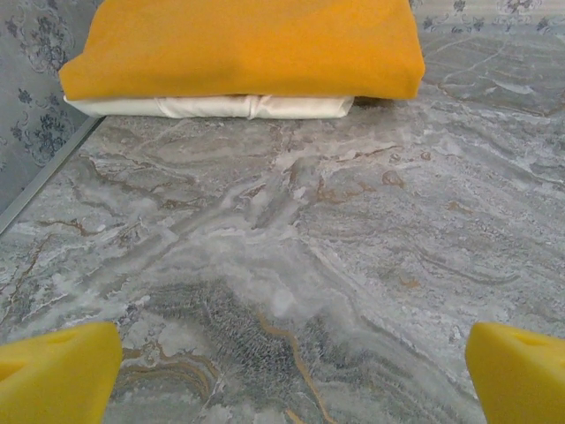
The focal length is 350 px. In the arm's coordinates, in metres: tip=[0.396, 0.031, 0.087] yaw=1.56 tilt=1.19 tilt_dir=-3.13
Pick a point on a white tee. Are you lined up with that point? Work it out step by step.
White tee: at (212, 107)
Spot straight below the gripper: (299, 407)
Gap right in the image ≈ -0.064 m
Gap up in the image ≈ 0.204 m
Image right, in the arm's axes = (cos(yaw), sin(yaw)) = (cos(1.56), sin(1.56)) = (0.011, 1.000)
Image up, in the arm's axes = (-sin(yaw), cos(yaw)) = (-1.000, 0.011)
Move = gap right × image right + gap up × image up = -0.064 × (0.011, 1.000) + 0.204 × (-1.000, 0.011) = (-0.205, -0.062) m
New position = tip + move = (0.396, 0.031) + (-0.205, -0.062) = (0.191, -0.031) m
Distance to move = √((-0.205)² + (-0.062)²) = 0.214 m
Lined up (within 0.02 m)? 0.214 ≥ 0.02, so no
